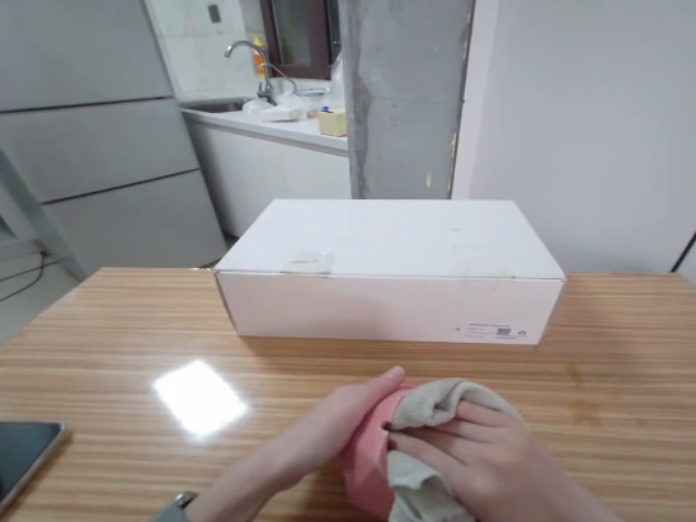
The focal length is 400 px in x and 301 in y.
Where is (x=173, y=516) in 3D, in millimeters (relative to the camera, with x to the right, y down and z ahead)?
(-99, 195, 251)

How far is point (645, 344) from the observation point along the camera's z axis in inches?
17.08

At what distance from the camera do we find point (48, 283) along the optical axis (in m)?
1.94

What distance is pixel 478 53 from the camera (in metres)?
0.58

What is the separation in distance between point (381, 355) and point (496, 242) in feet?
0.68

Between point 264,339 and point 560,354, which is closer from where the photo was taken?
point 560,354

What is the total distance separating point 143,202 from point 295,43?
1236 mm

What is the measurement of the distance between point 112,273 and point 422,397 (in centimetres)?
57.9

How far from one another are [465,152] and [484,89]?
5.57 inches

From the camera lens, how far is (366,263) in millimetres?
408

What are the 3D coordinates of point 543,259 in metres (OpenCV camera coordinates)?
(0.203, -0.002, 0.396)

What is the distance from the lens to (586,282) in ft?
1.76

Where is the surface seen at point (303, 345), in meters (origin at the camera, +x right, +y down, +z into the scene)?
(-0.049, 0.128, 0.470)

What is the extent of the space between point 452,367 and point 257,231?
29.8cm

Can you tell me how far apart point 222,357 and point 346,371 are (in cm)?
14.4

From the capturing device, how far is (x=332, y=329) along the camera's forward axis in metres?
0.45

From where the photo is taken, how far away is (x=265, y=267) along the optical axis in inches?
16.10

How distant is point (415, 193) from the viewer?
0.76m

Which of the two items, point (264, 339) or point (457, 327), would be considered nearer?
point (457, 327)

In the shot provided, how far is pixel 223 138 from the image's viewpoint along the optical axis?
4.861 ft
